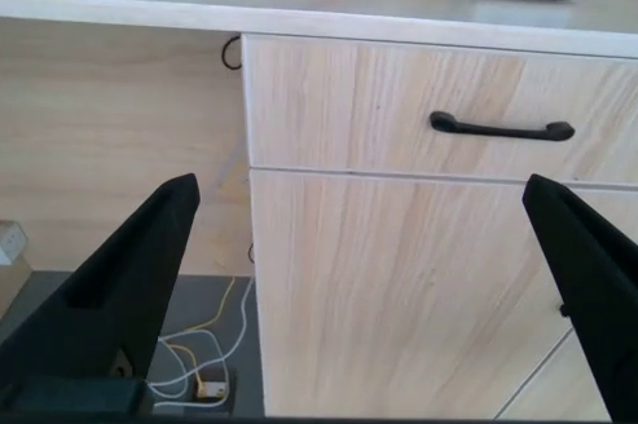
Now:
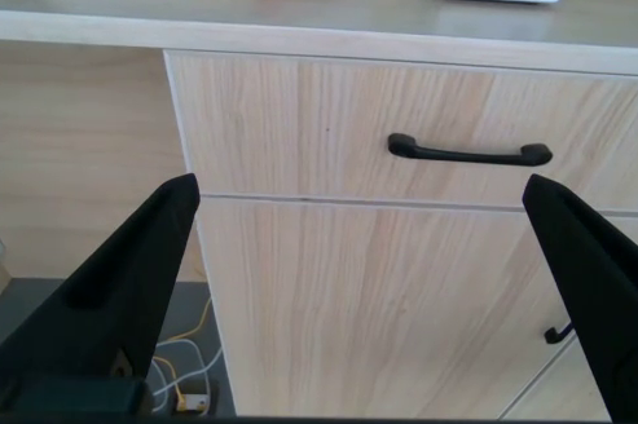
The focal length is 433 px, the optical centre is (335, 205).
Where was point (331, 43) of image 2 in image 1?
[388, 29]
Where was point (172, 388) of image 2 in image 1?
[192, 375]
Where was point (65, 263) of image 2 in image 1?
[85, 256]
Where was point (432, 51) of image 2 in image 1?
[474, 36]
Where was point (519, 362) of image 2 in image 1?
[534, 338]
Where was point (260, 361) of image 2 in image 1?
[292, 335]
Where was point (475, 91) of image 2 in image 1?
[509, 72]
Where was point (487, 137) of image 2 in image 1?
[517, 115]
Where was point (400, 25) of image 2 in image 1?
[445, 14]
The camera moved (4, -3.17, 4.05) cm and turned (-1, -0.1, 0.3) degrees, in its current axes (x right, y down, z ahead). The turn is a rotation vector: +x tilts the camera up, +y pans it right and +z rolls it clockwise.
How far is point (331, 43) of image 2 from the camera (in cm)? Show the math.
Same point in image 1: (388, 29)
Lens distortion: small
With the camera's turn undone = (388, 29) rotated by (1, 0.1, -0.3) degrees = (388, 20)
Parallax in x = 388 - 331 = 57 px
Pixels from centre = 388 - 335 = 53 px
Depth = (focal length × move right - pixels from centre × move ahead) / parallax = (433 × 4 - 53 × 4.05) / 57 = (1732 - 214.65) / 57 = 1517.35 / 57 = 26.6 cm
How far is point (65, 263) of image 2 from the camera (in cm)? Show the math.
Same point in image 1: (85, 256)
Lens distortion: small
With the camera's turn undone = (85, 256) rotated by (1, 0.1, -0.3) degrees = (87, 250)
Parallax in x = 87 - 65 = 22 px
Pixels from centre = 87 - 335 = -248 px
Depth = (focal length × move right - pixels from centre × move ahead) / parallax = (433 × 4 - (-248) × 4.05) / 22 = (1732 - (-1004.4)) / 22 = 2736.4 / 22 = 124.4 cm
